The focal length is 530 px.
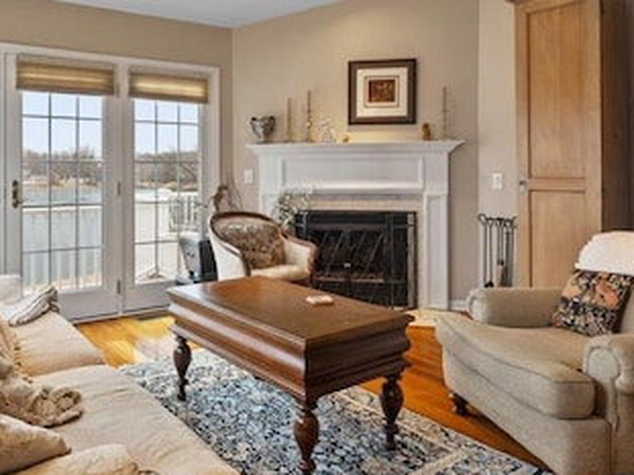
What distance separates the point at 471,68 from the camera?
14.4 ft

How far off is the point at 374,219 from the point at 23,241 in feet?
9.32

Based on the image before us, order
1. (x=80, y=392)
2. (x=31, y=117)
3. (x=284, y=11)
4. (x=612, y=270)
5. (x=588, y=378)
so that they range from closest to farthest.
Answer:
1. (x=80, y=392)
2. (x=588, y=378)
3. (x=612, y=270)
4. (x=31, y=117)
5. (x=284, y=11)

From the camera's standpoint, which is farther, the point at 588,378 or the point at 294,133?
the point at 294,133

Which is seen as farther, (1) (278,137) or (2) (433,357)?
(1) (278,137)

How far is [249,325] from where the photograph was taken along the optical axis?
7.59ft

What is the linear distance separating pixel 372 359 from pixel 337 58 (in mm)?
3120

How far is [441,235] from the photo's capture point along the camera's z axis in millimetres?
4594

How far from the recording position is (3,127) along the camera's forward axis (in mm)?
3393

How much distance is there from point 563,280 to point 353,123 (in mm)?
1947

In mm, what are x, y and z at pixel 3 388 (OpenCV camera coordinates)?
(-849, 409, 1344)

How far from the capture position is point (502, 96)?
4.26 meters

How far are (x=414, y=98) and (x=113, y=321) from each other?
3081 mm

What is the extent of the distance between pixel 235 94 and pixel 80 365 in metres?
3.41

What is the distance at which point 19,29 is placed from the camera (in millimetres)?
3395

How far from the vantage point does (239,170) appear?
16.2 feet

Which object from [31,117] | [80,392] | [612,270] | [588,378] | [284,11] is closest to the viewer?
[80,392]

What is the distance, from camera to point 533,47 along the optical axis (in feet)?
11.9

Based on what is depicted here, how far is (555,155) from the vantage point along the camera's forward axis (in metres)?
3.62

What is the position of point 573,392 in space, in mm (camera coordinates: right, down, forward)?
(849, 513, 2130)

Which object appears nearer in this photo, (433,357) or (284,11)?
(433,357)

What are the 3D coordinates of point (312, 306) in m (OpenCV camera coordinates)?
(-0.04, 0.31, 2.56)

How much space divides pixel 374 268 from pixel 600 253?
2.02 m
